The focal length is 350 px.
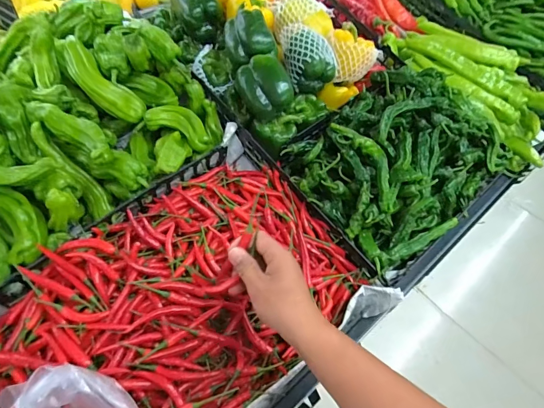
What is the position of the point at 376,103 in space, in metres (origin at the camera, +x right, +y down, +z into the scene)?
(0.203, -0.195, 0.687)

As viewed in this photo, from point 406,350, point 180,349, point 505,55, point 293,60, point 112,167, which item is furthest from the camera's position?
point 406,350

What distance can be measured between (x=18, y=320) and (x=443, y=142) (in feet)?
2.50

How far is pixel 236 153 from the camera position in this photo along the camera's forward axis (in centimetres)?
68.7

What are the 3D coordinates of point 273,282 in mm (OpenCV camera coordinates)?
(2, 84, 376)

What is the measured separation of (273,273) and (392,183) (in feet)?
1.00

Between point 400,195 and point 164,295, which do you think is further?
point 400,195

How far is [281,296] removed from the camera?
36.8 centimetres

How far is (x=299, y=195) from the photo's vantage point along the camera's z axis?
599 millimetres

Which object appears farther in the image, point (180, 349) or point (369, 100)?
point (369, 100)

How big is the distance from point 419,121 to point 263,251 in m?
0.42

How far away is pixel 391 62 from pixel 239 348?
28.15 inches

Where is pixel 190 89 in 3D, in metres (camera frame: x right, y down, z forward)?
(-0.150, -0.210, 0.649)

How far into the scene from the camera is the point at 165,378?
418mm

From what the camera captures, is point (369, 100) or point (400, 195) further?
point (369, 100)

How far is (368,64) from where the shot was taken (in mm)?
723

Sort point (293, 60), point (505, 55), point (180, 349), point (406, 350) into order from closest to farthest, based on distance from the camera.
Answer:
point (180, 349), point (293, 60), point (505, 55), point (406, 350)

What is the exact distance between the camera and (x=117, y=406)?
0.36m

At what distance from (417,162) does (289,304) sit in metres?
0.39

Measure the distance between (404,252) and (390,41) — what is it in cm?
55.6

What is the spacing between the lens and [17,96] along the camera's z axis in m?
0.53

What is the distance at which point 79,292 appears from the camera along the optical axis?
442mm

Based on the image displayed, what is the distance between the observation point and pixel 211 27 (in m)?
0.71
